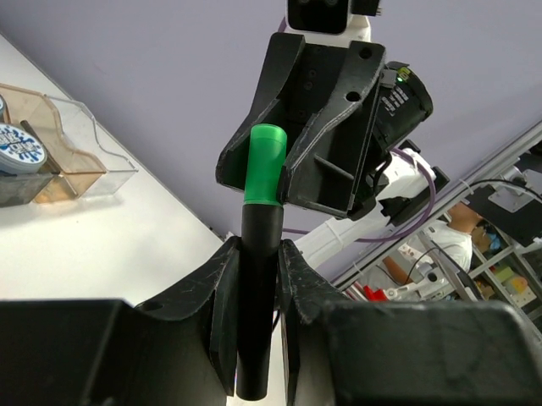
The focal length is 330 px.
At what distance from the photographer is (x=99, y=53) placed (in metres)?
0.710

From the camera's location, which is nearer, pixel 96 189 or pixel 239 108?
pixel 96 189

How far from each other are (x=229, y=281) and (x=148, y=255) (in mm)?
492

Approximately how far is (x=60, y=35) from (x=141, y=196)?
0.400 metres

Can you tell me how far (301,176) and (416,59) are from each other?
70.2cm

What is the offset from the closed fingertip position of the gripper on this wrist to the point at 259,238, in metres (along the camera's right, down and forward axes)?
(0.001, -0.005, -0.024)

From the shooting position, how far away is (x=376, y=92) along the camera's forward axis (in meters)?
0.192

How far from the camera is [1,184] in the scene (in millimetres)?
353

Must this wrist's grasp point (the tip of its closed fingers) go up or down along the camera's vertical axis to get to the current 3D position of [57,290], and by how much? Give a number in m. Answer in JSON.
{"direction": "down", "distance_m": 0.078}

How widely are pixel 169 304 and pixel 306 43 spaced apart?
0.184 metres

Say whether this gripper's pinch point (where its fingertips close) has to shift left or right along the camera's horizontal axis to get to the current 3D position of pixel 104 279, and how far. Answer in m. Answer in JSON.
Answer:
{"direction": "left", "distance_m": 0.217}

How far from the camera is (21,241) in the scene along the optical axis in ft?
1.238

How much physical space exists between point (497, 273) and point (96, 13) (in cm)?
477.6

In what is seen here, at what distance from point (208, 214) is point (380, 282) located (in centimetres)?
107.0

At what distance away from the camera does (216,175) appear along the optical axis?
138 millimetres

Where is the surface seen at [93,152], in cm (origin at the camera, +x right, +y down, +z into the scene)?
(-32.7, -10.0, 59.8)

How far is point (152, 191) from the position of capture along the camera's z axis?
692mm

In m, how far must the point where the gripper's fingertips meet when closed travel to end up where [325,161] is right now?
0.056

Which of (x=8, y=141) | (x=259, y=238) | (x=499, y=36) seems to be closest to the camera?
(x=259, y=238)

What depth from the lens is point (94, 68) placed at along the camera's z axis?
0.720 m

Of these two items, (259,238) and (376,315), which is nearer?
(376,315)

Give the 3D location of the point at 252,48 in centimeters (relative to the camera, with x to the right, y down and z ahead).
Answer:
(-4.4, -34.0, 70.4)

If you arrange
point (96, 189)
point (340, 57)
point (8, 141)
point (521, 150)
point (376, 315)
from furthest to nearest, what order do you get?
point (521, 150), point (96, 189), point (8, 141), point (340, 57), point (376, 315)

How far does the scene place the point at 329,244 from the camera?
53.5 cm

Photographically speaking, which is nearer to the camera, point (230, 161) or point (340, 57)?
point (230, 161)

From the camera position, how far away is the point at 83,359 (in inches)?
1.22

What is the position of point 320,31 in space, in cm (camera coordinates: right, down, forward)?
(3.1, -11.7, 21.8)
